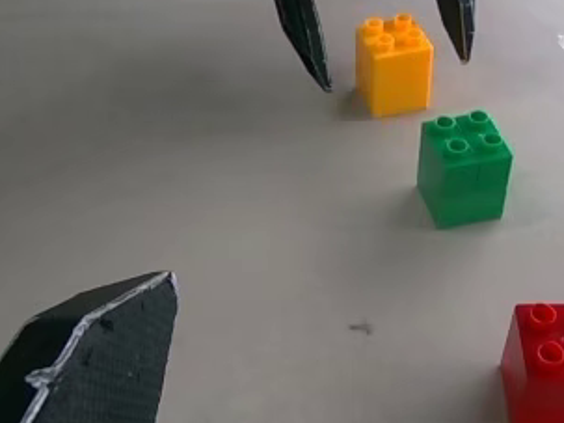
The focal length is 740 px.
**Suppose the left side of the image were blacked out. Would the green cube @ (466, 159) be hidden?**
no

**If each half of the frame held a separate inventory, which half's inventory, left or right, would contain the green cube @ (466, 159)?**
right

